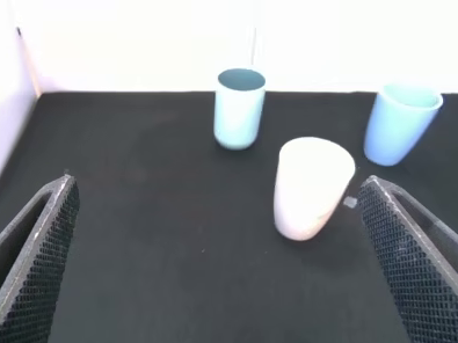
Someone meant to say 'the right one' of the teal-green cup at (239,109) and the light blue cup at (400,123), as the camera sees them, but said 'the left one' by mistake. Which did they intend, the light blue cup at (400,123) or the teal-green cup at (239,109)?

the light blue cup

For someone standing across from the camera and looking straight back at it, is the cream-white cup at (311,187) to the right or left of the light blue cup at (400,123)?

right

Would pulling the cream-white cup at (311,187) toward the teal-green cup at (239,109) mean dragging it to the right in the image?

no

